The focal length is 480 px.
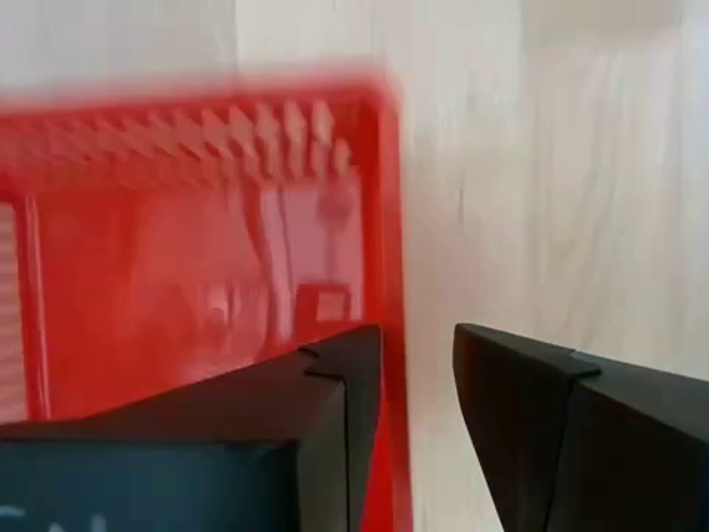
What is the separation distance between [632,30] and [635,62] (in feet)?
0.034

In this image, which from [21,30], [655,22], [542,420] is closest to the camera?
[542,420]

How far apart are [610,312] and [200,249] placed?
0.139m

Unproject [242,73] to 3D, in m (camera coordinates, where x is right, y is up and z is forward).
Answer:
(-0.037, 0.064, 0.162)

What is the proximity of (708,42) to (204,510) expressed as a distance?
0.608 feet

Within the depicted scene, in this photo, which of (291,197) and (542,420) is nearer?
(542,420)

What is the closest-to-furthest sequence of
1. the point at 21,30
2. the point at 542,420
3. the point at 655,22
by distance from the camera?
the point at 542,420, the point at 655,22, the point at 21,30

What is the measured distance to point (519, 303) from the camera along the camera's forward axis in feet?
0.499

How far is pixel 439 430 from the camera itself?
6.11 inches

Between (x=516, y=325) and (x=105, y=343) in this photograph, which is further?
(x=105, y=343)

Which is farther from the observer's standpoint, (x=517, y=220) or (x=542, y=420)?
(x=517, y=220)

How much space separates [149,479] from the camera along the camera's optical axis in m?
0.037

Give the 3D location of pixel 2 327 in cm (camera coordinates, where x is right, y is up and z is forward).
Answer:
(-12.9, -2.3, 17.8)

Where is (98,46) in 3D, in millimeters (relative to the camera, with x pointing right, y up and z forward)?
(-88, 75, 167)

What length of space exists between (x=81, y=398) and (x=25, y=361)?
2.5 cm

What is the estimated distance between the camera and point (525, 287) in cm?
15.2

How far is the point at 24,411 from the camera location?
0.179m

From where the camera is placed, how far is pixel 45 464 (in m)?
0.037

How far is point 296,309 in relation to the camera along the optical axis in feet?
0.546

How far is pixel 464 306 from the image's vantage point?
15.4cm

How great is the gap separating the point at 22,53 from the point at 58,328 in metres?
0.097

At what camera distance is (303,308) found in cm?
16.6

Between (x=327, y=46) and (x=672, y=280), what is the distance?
134 millimetres
